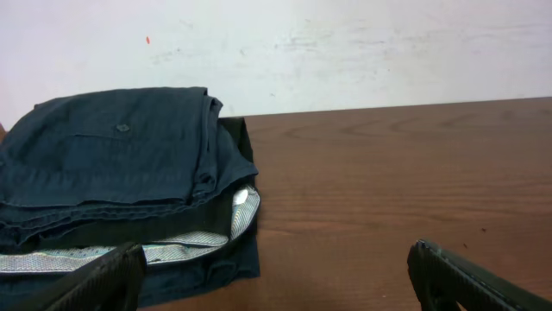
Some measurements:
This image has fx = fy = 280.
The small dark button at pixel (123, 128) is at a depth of 320 mm.
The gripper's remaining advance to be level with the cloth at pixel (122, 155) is 194 mm.
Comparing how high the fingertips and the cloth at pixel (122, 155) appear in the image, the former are lower.
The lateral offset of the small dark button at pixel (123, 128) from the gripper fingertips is 178 mm left.
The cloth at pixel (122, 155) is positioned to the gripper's left.
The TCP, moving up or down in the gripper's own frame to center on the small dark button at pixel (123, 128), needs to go 40 mm down.
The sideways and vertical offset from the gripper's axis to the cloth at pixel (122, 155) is 165 mm left and 57 mm down.
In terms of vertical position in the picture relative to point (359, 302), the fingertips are further up.
